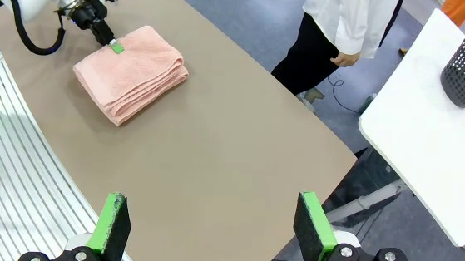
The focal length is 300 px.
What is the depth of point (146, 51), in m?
0.763
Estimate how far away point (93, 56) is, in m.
0.748
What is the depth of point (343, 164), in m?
0.730
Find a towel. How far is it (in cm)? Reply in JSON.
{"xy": [133, 70], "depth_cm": 73.8}
